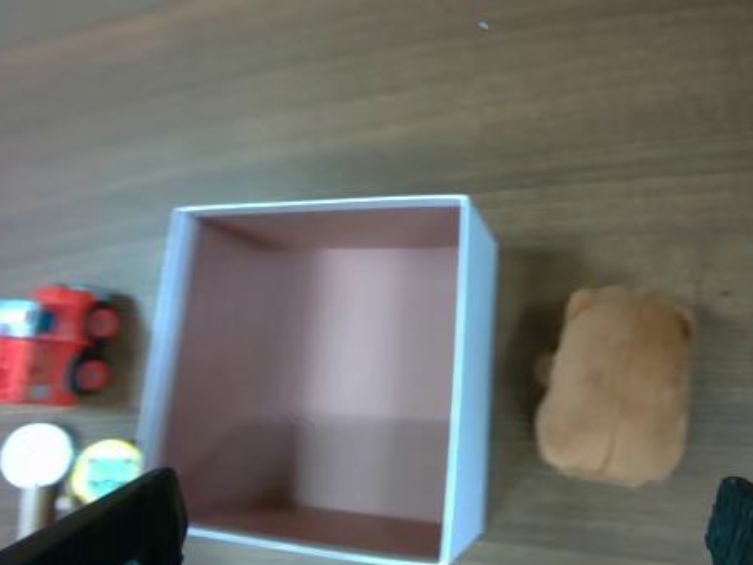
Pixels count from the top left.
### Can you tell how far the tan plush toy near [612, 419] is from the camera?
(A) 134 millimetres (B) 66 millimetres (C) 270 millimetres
C

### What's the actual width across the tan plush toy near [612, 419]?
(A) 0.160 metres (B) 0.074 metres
B

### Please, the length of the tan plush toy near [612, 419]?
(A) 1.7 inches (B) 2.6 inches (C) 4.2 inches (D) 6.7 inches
C

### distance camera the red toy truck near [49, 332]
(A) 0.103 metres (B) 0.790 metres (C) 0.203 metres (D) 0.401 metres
D

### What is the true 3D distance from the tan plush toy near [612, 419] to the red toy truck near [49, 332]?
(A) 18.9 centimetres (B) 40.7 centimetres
B

